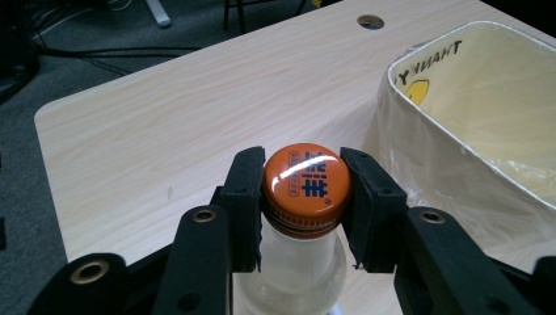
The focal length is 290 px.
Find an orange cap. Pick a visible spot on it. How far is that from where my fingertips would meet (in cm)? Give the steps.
Where the fingertips would meet: at (302, 176), depth ≈ 11.4 cm
Orange cap: at (306, 185), depth ≈ 8.7 cm
Forward = object depth - fingertip depth = 8.7 - 11.4 = -2.7 cm
Right of the fingertips ≈ -0.1 cm
Down from the fingertips ≈ 0.1 cm
Distance = √(forward² + right² + down²) = √((-2.7)² + (-0.1)² + 0.1²) = 2.7 cm
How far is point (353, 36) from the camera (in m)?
0.497
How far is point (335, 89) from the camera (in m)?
0.419
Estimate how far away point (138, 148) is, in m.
0.352
